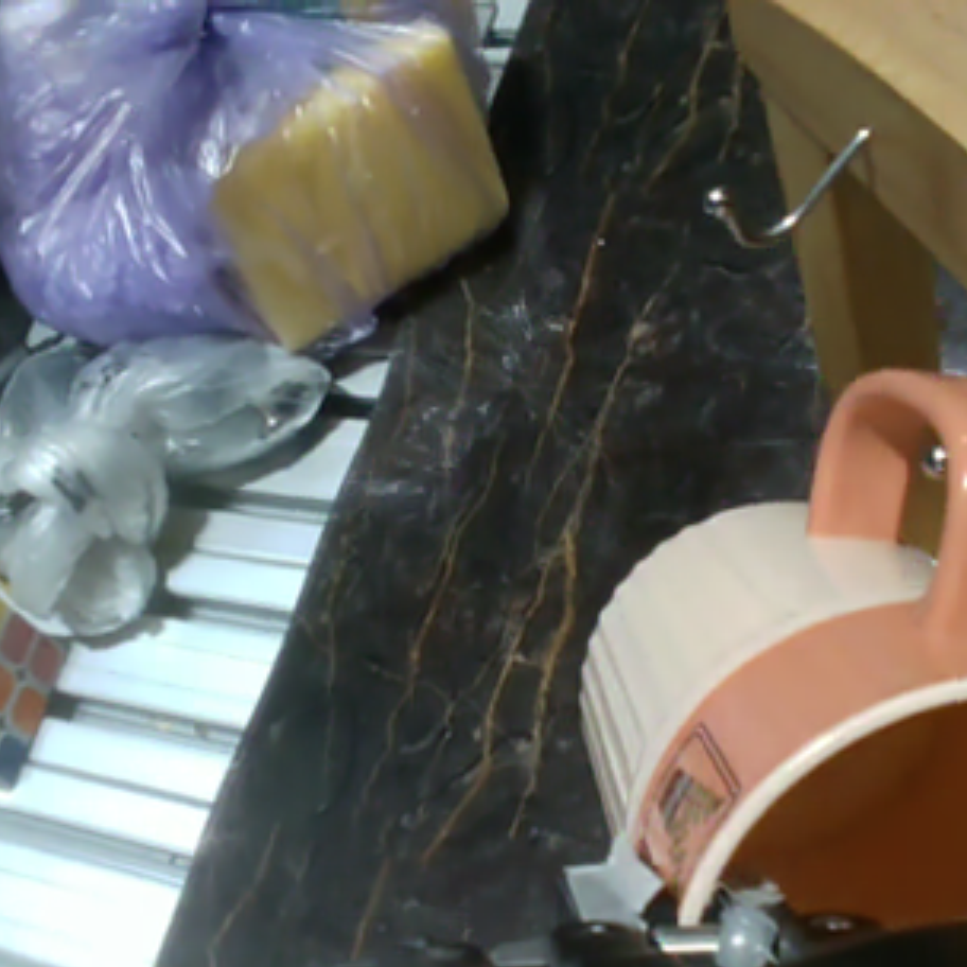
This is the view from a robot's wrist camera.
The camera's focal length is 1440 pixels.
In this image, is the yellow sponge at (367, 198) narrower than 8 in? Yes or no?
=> yes
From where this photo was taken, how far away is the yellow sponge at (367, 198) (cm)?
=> The camera is 49.4 cm from the yellow sponge at (367, 198).
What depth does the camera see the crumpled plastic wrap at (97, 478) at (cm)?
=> It's 48.6 cm away.
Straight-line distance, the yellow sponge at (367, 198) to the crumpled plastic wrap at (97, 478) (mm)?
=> It comes to 133 mm.
